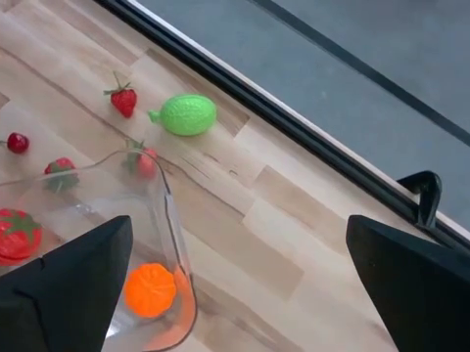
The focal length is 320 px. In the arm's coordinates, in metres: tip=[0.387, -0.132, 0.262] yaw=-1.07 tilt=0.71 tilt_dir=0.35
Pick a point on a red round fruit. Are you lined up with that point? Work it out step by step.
Red round fruit: at (17, 140)
Going straight down, the gripper lands at: (198, 271)
Offset right in the image ~ -0.209 m
Offset up in the image ~ 0.137 m
Image right, in the arm's axes = (cos(yaw), sin(yaw)) = (cos(-1.07), sin(-1.07)) = (0.480, -0.877)
Image up, in the arm's axes = (-sin(yaw), cos(yaw)) = (0.877, 0.480)
Move = offset right * image right + offset up * image up = -0.209 * (0.480, -0.877) + 0.137 * (0.877, 0.480) = (0.020, 0.249) m
Target = tip + move = (0.387, -0.132) + (0.020, 0.249) = (0.407, 0.117) m
Distance to move = sqrt(0.020**2 + 0.249**2) = 0.250 m
Lined up (within 0.02 m)? 0.250 >= 0.02, so no
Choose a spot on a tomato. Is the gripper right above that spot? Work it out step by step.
Tomato: at (8, 231)
Going straight down, the gripper lands at: (198, 271)
Offset right in the image ~ -0.181 m
Offset up in the image ~ 0.031 m
Image right, in the arm's axes = (cos(yaw), sin(yaw)) = (cos(-1.07), sin(-1.07)) = (0.480, -0.877)
Image up, in the arm's axes = (-sin(yaw), cos(yaw)) = (0.877, 0.480)
Move = offset right * image right + offset up * image up = -0.181 * (0.480, -0.877) + 0.031 * (0.877, 0.480) = (-0.060, 0.174) m
Target = tip + move = (0.387, -0.132) + (-0.060, 0.174) = (0.327, 0.042) m
Distance to move = sqrt((-0.060)**2 + 0.174**2) = 0.184 m
Lined up (within 0.02 m)? 0.184 >= 0.02, so no
